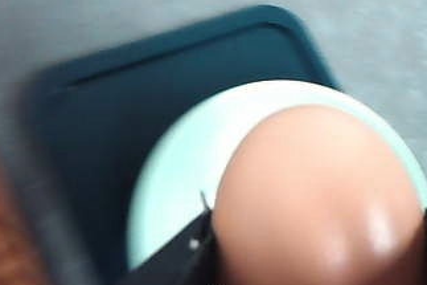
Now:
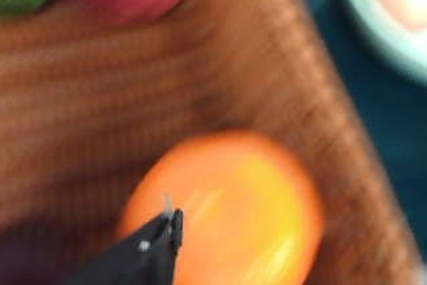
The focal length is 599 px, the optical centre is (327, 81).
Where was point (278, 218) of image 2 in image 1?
out of view
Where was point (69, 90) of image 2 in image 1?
out of view
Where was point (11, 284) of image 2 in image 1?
out of view
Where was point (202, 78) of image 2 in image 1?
out of view
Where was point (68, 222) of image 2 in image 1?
out of view
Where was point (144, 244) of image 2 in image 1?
on the gripper
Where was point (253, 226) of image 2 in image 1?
out of view
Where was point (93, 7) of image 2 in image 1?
out of view
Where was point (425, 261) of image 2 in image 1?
out of view
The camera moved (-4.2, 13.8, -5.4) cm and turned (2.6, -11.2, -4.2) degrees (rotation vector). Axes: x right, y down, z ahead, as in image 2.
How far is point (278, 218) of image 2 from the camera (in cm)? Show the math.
Same point in image 1: out of view, so can't triangulate
Depth ≈ 22.5 cm
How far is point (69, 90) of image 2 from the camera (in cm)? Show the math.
Same point in image 1: out of view, so can't triangulate
Depth ≈ 29.6 cm
